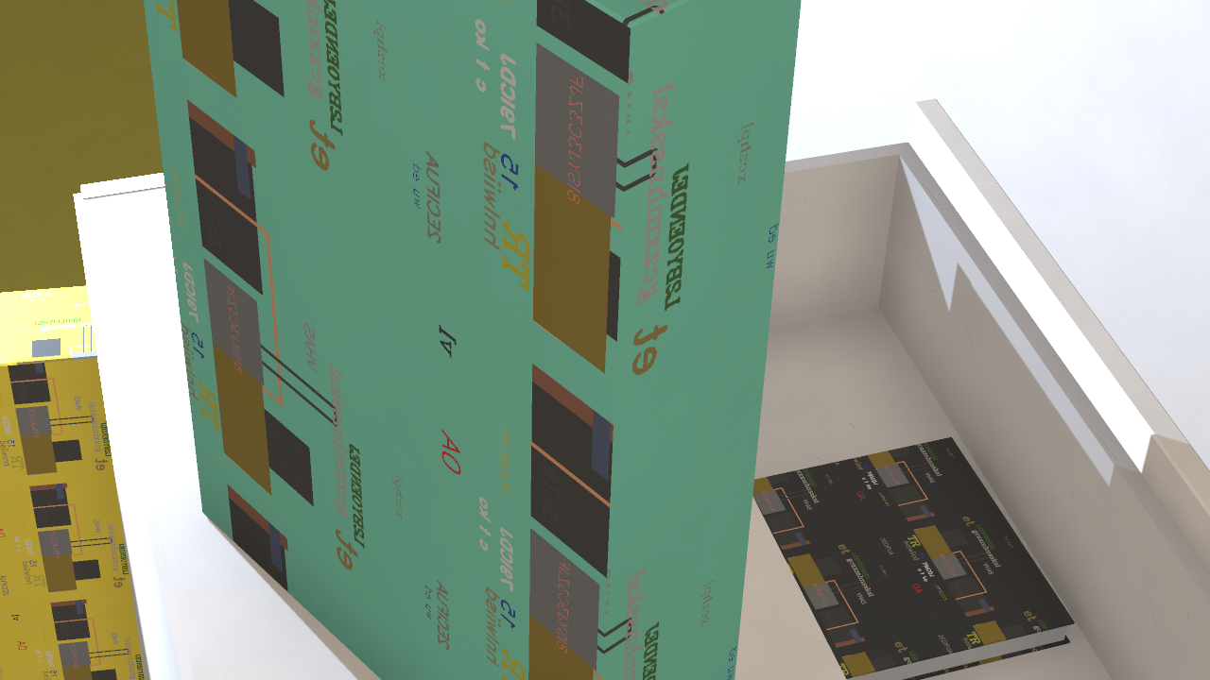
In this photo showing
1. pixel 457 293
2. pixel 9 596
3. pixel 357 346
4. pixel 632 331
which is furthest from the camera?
pixel 9 596

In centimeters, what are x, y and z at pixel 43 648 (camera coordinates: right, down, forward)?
(-28.2, 15.5, 115.6)

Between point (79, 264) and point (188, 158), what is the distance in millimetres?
2126

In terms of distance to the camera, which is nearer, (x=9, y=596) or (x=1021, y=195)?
(x=9, y=596)

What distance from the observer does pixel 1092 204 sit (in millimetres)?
1310

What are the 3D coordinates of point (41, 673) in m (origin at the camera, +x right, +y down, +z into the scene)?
(-0.286, 0.170, 1.168)

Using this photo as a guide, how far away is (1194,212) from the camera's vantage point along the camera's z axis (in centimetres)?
125.7

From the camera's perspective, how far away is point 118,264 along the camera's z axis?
914 millimetres

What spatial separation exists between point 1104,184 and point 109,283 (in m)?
0.620

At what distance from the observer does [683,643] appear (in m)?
0.657

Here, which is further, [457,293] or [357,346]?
[357,346]

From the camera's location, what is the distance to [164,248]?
0.923m

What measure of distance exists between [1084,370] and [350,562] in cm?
33.7

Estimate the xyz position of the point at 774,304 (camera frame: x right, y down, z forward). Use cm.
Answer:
(8.0, -1.7, 108.2)

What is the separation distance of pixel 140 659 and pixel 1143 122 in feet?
1.990

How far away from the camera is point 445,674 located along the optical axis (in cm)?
71.1

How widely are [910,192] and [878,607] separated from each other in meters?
0.207

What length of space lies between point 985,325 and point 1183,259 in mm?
334

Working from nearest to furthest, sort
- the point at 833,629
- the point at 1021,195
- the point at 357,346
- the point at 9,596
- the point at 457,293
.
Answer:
the point at 457,293
the point at 357,346
the point at 833,629
the point at 9,596
the point at 1021,195

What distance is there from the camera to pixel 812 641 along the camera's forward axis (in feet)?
2.527

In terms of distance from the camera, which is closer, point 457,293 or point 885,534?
point 457,293

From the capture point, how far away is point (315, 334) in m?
0.680

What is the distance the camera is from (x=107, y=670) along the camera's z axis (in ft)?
3.852
